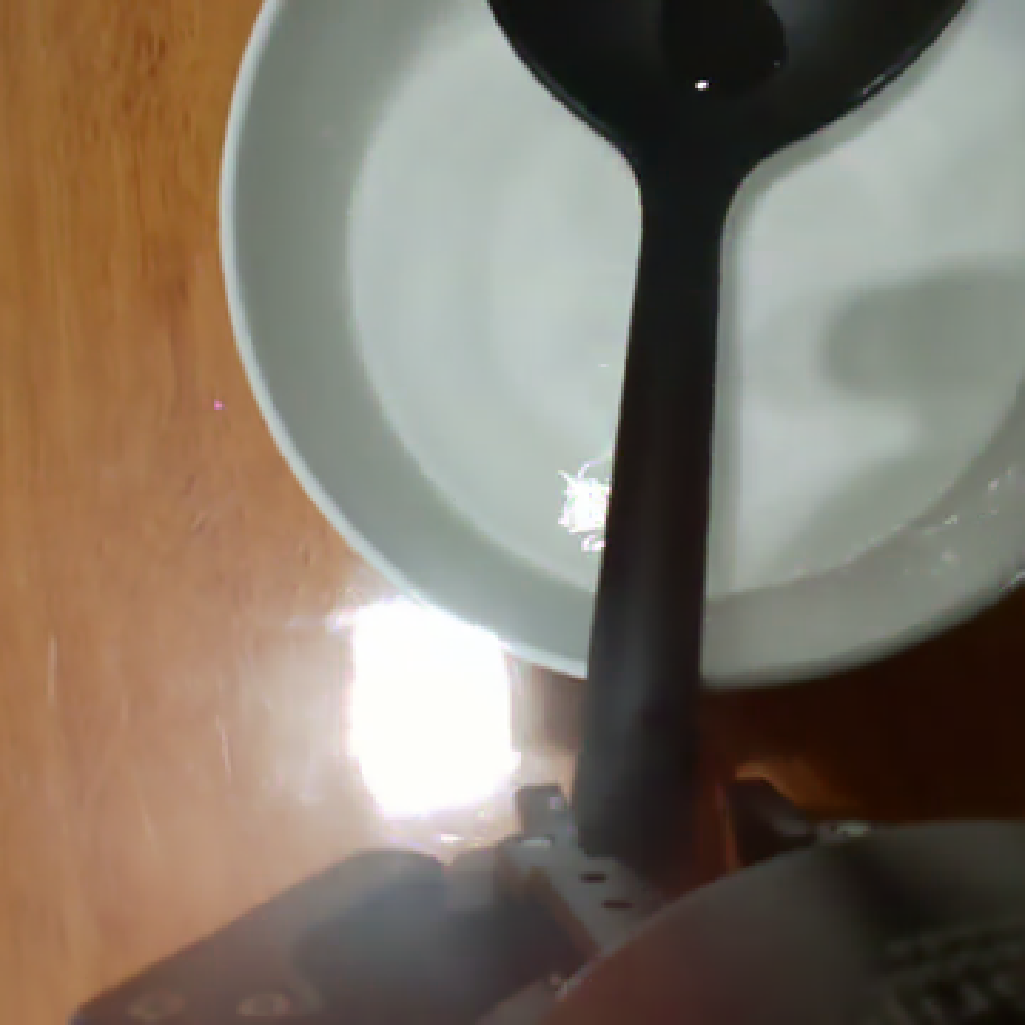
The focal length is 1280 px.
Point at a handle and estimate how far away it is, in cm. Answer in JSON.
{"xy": [639, 753], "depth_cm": 21.4}
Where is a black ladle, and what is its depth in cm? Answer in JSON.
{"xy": [707, 81], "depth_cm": 26.4}
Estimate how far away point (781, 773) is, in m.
0.309
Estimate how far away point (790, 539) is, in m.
0.288
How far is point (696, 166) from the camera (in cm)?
26.0
